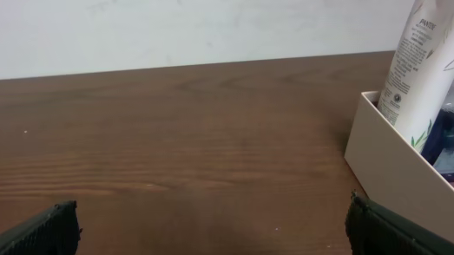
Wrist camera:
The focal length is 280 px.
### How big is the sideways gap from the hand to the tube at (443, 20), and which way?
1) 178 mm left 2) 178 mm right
2

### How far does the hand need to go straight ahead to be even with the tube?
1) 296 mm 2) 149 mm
2

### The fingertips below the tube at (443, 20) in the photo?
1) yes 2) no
1

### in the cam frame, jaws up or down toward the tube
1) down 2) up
2

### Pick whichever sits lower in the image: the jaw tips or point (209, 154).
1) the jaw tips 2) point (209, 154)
1

